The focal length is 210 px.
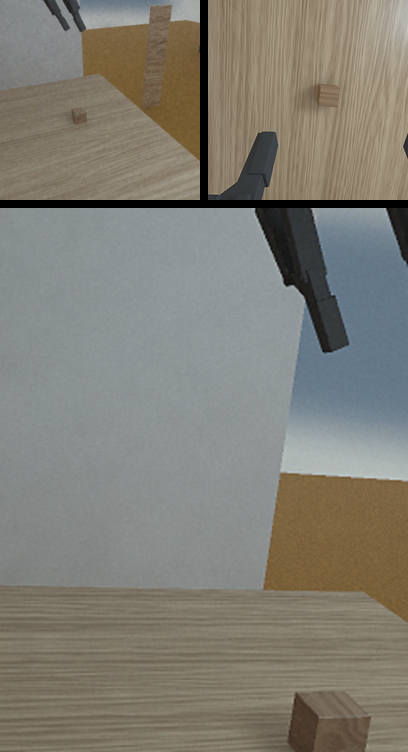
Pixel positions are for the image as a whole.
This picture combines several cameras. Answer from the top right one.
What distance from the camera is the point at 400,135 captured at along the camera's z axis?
15.00 inches

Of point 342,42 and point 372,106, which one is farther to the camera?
point 372,106

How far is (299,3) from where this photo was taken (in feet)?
1.046

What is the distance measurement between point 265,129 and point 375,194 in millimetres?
249

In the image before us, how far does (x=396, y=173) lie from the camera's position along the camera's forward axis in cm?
39.9

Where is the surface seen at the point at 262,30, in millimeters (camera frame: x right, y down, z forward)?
(-68, -105, 323)

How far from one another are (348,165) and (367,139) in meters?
0.060

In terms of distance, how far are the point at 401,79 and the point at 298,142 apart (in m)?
0.210

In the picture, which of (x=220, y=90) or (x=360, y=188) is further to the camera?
(x=360, y=188)

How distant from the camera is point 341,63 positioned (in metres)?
0.344

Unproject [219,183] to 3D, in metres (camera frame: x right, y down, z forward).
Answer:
(-0.153, 0.145, 0.374)

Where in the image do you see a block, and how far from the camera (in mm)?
(327, 95), 322 mm

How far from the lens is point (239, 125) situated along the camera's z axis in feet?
1.160

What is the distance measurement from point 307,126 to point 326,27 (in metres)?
0.165

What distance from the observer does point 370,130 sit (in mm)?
374

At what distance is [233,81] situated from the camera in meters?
0.337

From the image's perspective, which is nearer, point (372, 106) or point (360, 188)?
point (372, 106)

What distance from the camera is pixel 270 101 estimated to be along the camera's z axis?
34.9 cm
